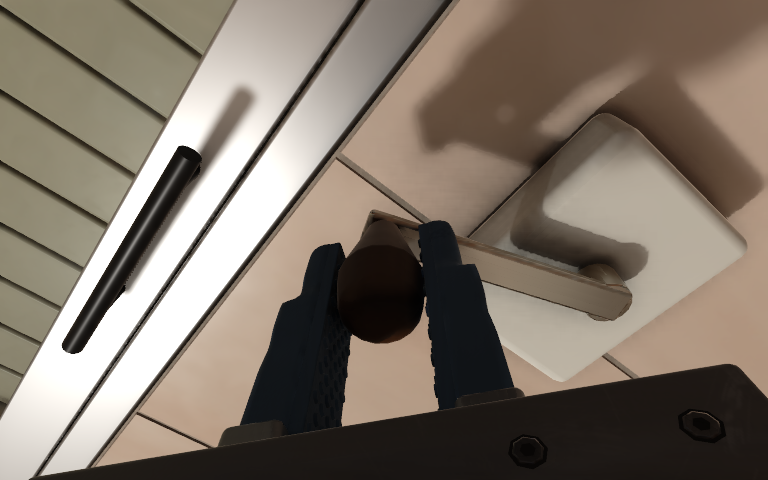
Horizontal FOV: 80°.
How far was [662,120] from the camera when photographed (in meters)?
0.184

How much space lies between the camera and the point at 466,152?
192 mm

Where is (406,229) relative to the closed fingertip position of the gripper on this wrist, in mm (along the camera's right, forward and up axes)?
(7, 2, 10)

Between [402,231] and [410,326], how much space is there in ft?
0.147

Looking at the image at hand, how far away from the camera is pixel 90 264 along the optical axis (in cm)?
24.1

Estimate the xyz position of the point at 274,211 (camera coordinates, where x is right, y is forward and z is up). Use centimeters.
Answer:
(-5.2, 21.8, 1.4)

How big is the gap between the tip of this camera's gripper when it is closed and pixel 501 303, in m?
0.065

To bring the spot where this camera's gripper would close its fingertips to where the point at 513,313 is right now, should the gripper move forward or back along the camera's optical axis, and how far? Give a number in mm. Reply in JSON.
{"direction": "forward", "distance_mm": 41}

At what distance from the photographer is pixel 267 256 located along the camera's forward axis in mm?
219

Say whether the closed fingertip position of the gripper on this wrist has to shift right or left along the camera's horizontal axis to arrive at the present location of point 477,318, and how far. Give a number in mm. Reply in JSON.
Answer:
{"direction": "right", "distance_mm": 20}

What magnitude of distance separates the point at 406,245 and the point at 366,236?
13 mm

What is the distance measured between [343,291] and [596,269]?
110 mm

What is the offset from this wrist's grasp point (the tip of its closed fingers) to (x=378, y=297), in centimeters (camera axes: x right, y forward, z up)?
(-0.2, -3.9, -0.9)

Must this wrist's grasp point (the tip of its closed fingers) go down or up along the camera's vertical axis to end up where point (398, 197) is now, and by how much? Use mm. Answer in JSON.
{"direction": "up", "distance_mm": 25}

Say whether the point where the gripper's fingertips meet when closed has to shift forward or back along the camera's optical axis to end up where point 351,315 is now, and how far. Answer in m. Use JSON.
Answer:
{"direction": "back", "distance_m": 0.036}

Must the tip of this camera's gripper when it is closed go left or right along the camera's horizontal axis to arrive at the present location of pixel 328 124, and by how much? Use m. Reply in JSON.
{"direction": "left", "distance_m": 0.025}

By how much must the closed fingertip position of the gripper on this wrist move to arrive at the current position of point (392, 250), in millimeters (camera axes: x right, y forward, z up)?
(2, -29, 3)

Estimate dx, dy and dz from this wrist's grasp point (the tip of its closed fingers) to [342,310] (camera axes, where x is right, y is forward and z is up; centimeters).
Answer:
(-1.2, -3.5, -1.3)

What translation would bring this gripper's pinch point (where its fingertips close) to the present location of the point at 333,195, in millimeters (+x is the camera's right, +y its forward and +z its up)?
(-23, 48, 26)

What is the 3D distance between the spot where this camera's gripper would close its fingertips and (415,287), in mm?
37
